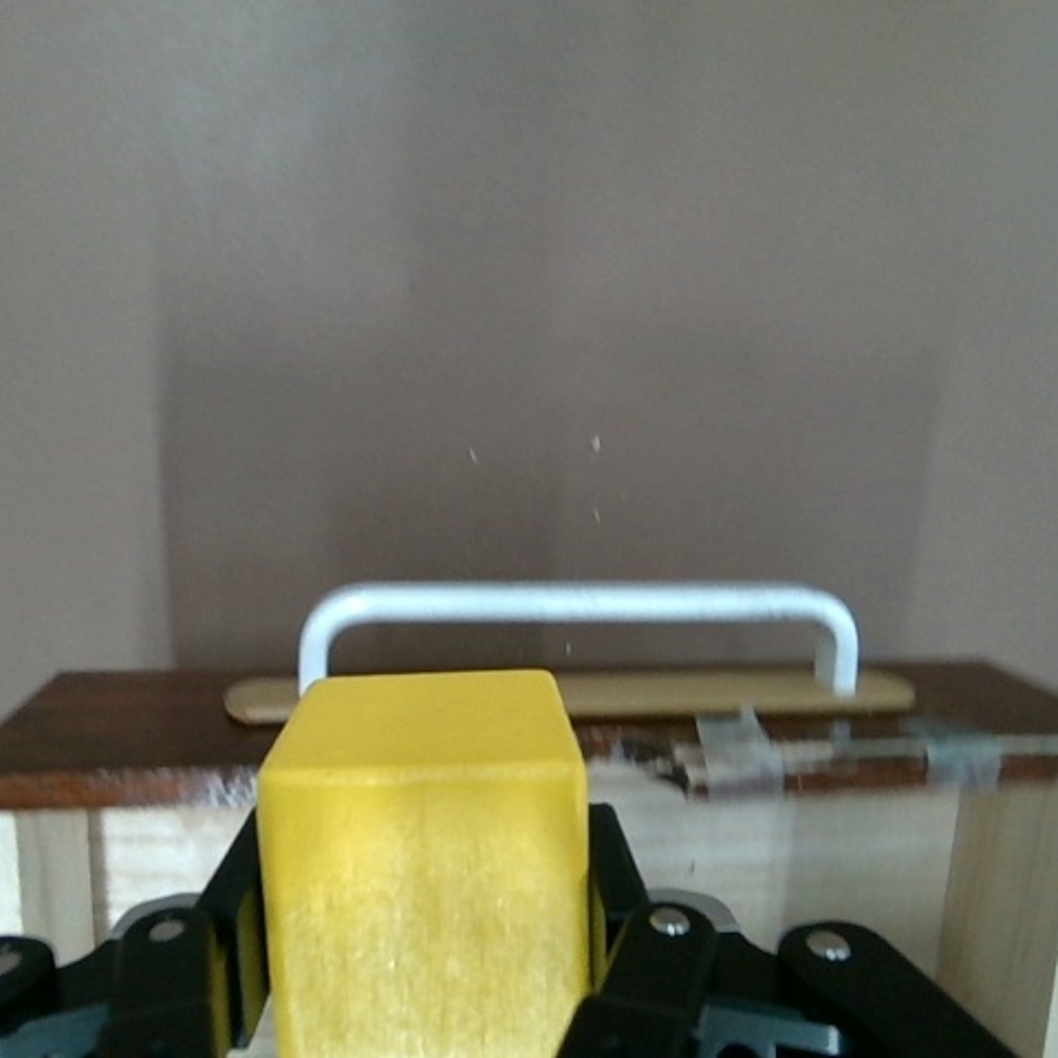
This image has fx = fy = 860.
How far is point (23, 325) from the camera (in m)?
0.337
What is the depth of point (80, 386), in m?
0.345
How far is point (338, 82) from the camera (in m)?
0.333
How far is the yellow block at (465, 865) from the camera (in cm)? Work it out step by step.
Real size ≈ 4.9 cm
Endpoints: (260, 874), (588, 861)
Size in pixels = √((588 - 260)² + (874 - 861)²) = 328 px
Distance = focal length × real size / size in pixels = 860 × 4.9 / 328 = 12.8 cm
